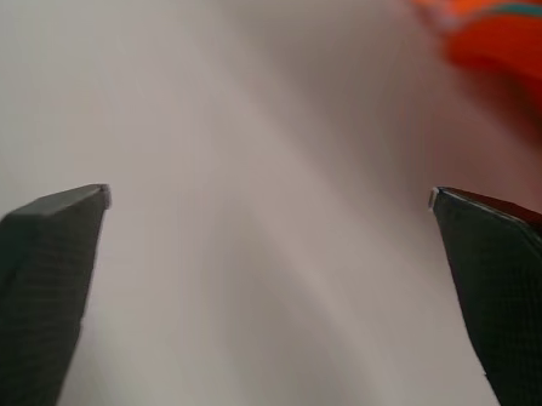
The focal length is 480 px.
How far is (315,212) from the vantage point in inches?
6.99

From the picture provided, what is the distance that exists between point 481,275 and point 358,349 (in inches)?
2.80

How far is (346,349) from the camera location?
148 millimetres

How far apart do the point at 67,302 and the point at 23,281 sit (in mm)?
16

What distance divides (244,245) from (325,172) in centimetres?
4.6

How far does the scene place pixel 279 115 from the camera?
20.5cm

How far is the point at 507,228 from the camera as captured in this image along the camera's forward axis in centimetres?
7.7

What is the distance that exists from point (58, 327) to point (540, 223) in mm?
75

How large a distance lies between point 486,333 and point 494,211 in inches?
0.80

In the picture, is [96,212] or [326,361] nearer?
[96,212]

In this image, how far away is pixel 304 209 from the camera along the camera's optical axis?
17.8cm

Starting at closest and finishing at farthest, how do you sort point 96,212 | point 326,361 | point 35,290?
point 35,290
point 96,212
point 326,361

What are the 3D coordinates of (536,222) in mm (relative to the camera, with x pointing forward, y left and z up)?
(75, -40, -3)

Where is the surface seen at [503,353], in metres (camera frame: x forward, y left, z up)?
(0.077, -0.036, -0.023)

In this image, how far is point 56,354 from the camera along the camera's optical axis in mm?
73

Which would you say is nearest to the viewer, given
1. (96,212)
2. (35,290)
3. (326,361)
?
(35,290)

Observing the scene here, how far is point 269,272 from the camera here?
0.534 ft

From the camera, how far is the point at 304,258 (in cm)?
16.6

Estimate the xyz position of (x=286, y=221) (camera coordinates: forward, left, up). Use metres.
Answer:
(0.175, -0.006, -0.006)

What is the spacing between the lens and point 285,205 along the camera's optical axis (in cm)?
17.9

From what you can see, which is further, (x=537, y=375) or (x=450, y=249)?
(x=450, y=249)

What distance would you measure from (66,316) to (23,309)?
0.049 feet

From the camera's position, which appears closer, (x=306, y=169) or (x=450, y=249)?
(x=450, y=249)
